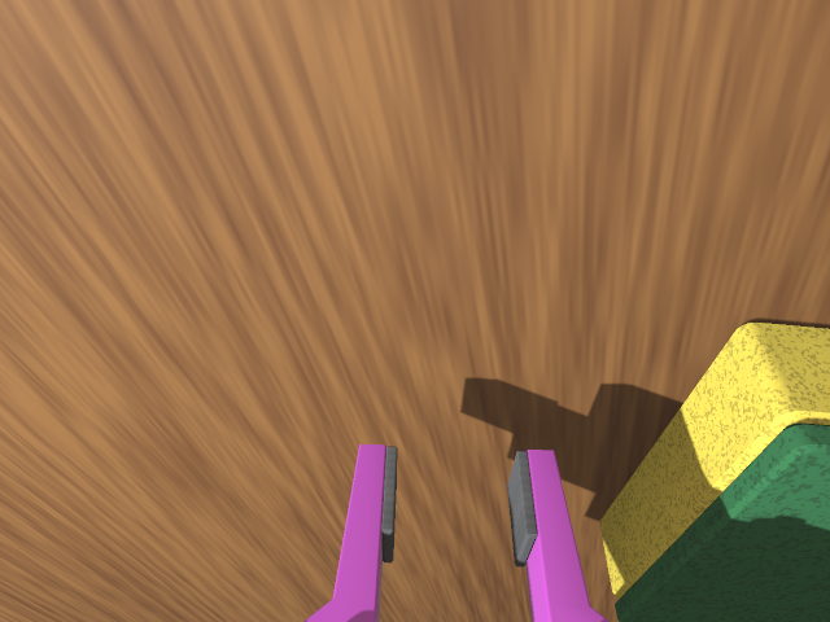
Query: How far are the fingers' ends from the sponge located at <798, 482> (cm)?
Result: 6.4
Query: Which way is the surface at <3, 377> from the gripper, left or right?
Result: left
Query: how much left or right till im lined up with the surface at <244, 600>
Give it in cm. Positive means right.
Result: -8.3
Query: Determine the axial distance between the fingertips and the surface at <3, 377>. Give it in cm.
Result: 2.8
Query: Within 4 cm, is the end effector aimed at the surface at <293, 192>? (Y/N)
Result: N.
